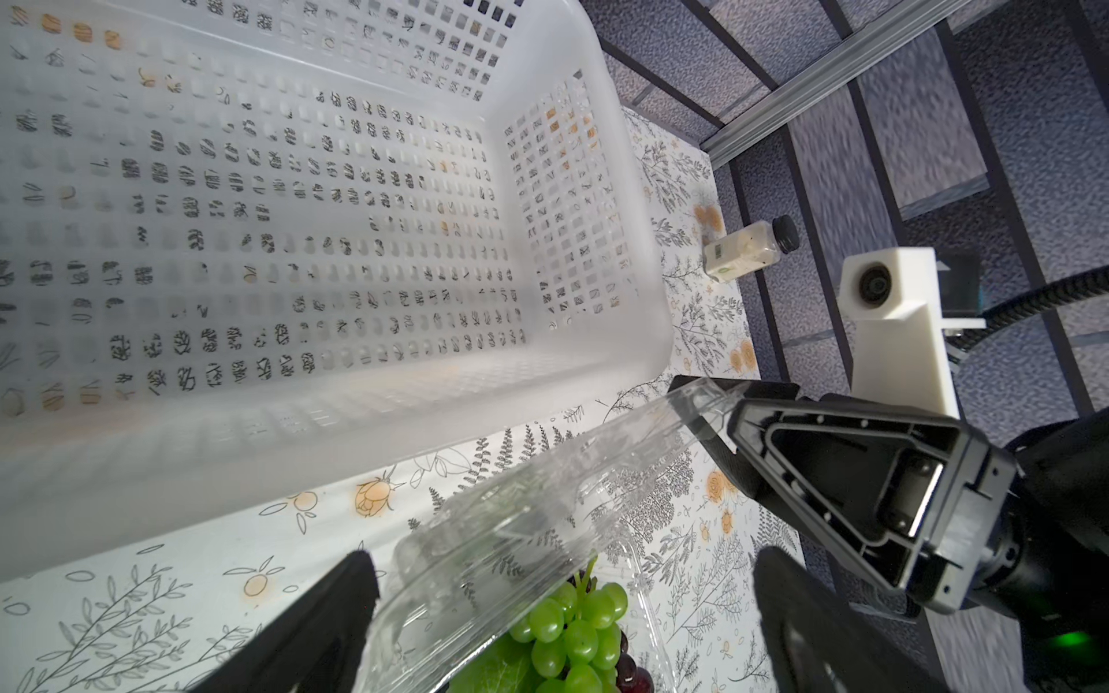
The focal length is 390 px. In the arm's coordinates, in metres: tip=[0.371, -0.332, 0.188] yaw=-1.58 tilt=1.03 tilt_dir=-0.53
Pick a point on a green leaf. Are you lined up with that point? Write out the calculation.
Green leaf: pixel (498, 667)
Where the gripper would land if lowered straight down: (366, 531)
Offset right in the picture: about 0.063 m
Offset up in the picture: about -0.060 m
Picture right, in the arm's axes = (cos(yaw), sin(yaw)) = (cos(-1.58), sin(-1.58)) = (-0.009, -1.000)
Picture up, in the arm's axes = (-sin(yaw), cos(yaw)) = (1.000, -0.009)
Move = offset right * picture right + offset up * picture up = 0.063 * (-0.009, -1.000) + (-0.060) * (1.000, -0.009) = (-0.061, -0.062) m
New position = tip + move = (0.371, -0.332) + (-0.061, -0.062) = (0.310, -0.394) m
Length of the move = sqrt((-0.061)^2 + (-0.062)^2) = 0.087 m
Lined up (within 0.02 m)? 0.087 >= 0.02, so no
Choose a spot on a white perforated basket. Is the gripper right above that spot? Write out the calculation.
White perforated basket: pixel (329, 256)
Where the gripper would land if lowered straight down: (366, 531)
Offset right in the picture: about -0.047 m
Offset up in the picture: about 0.141 m
Picture right, in the arm's axes = (cos(yaw), sin(yaw)) = (cos(-1.58), sin(-1.58)) = (-0.009, -1.000)
Picture up, in the arm's axes = (-sin(yaw), cos(yaw)) = (1.000, -0.009)
Move = offset right * picture right + offset up * picture up = -0.047 * (-0.009, -1.000) + 0.141 * (1.000, -0.009) = (0.141, 0.046) m
New position = tip + move = (0.371, -0.332) + (0.141, 0.046) = (0.512, -0.286) m
Length of the move = sqrt(0.141^2 + 0.046^2) = 0.148 m
Lined up (within 0.02 m)? 0.148 >= 0.02, so no
